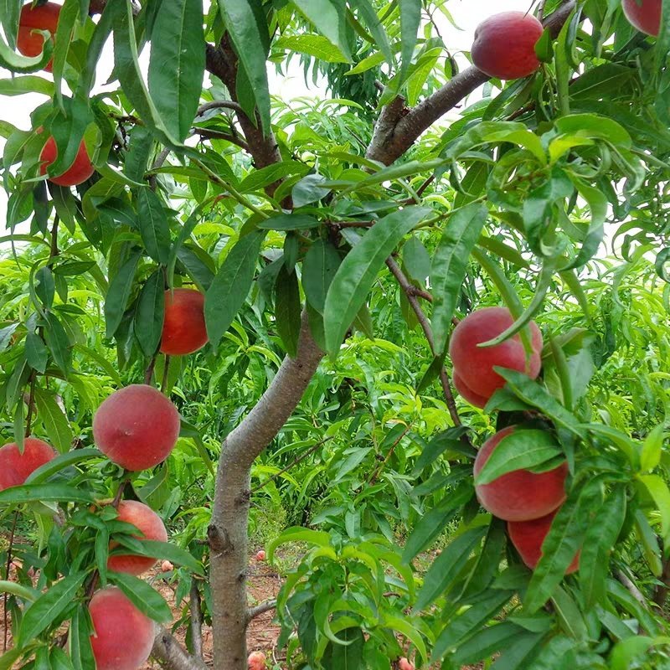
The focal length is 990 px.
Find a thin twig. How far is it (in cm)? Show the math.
Pixel: (428, 336)
Edges: (389, 257), (460, 425)
Size in the image = sqrt((460 - 389)^2 + (425 - 257)^2) = 182 px
Actual size: about 16.5 cm
Distance from the camera = focal length * actual size / size in the image = 990 * 16.5 / 182 = 89.8 cm
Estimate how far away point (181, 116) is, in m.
0.690
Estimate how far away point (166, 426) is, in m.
1.006
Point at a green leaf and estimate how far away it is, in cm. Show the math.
Pixel: (452, 267)
Edges: (434, 353), (469, 205)
Size in the image = sqrt((469 - 434)^2 + (353 - 205)^2) = 152 px
Actual size: about 11.3 cm
Distance from the camera = focal length * actual size / size in the image = 990 * 11.3 / 152 = 73.6 cm
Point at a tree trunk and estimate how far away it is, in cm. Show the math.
Pixel: (238, 500)
Edges: (215, 666), (303, 314)
Size in the image = sqrt((303 - 215)^2 + (666 - 314)^2) = 363 px
Actual size: about 48.4 cm
Distance from the camera = focal length * actual size / size in the image = 990 * 48.4 / 363 = 132.0 cm
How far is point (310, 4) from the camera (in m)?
0.661
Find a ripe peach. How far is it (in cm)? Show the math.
Pixel: (519, 487)
Edges: (474, 469), (560, 503)
Size in the image = sqrt((560 - 474)^2 + (503 - 469)^2) = 92 px
Actual size: about 7.4 cm
Distance from the camera = focal length * actual size / size in the image = 990 * 7.4 / 92 = 79.6 cm
